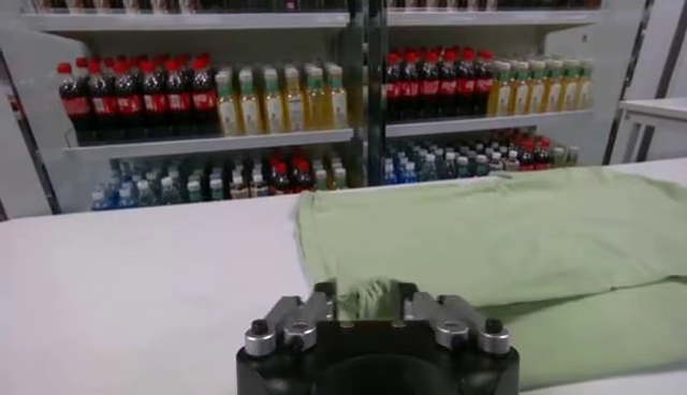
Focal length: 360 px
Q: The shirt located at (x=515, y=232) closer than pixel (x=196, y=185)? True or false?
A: true
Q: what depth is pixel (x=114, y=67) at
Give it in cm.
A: 105.9
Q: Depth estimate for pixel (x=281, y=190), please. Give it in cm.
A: 124.5
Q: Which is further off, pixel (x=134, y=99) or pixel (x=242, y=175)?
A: pixel (x=242, y=175)
